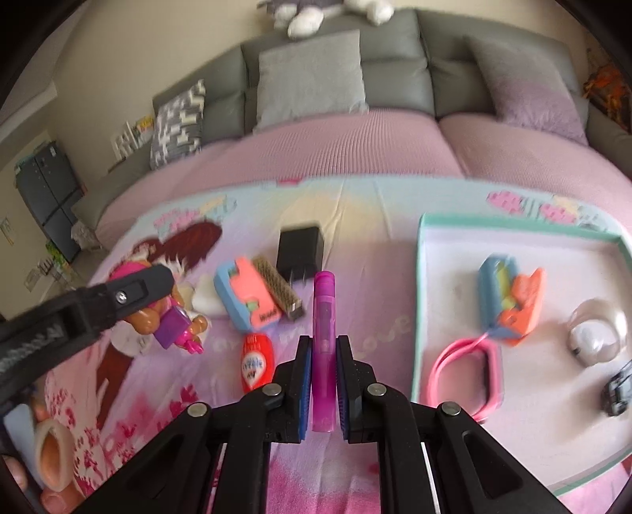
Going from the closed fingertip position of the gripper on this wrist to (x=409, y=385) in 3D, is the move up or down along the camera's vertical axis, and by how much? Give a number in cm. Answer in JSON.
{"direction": "down", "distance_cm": 3.6}

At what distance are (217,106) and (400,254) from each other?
115.5 cm

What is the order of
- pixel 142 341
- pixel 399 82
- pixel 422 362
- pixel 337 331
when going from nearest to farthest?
pixel 422 362 < pixel 337 331 < pixel 142 341 < pixel 399 82

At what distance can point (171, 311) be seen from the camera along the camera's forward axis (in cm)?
12.5

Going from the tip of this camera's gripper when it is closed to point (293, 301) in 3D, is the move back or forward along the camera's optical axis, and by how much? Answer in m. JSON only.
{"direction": "forward", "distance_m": 0.069}

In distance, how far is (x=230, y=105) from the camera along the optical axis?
0.846 meters

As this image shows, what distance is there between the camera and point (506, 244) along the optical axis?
0.616 ft

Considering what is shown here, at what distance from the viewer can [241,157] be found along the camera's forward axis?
56.8cm

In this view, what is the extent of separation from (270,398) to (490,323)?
151 millimetres

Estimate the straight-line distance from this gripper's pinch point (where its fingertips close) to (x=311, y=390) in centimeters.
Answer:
3.0

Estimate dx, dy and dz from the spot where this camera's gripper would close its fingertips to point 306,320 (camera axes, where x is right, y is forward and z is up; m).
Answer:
(-0.013, 0.074, 0.001)

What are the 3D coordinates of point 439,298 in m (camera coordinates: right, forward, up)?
(0.096, 0.180, -0.016)

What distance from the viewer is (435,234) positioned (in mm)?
211

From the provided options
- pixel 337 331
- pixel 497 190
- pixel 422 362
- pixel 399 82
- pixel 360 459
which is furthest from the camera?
pixel 399 82

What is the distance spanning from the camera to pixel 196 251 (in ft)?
1.000

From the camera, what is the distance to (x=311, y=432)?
142 millimetres

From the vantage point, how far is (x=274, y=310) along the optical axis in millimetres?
199

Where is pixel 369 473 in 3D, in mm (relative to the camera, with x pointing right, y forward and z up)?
(31, 115, -121)

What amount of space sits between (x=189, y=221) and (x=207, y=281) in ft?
0.702

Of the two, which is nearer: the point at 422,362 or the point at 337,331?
the point at 422,362

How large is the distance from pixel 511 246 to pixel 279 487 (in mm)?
284

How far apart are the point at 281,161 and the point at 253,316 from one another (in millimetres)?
397

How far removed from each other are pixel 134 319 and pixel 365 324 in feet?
0.528

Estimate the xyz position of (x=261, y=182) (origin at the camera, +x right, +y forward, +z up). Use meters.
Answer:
(-0.112, 0.425, 0.182)

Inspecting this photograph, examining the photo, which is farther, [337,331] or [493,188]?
[493,188]

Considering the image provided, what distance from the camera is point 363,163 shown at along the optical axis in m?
0.391
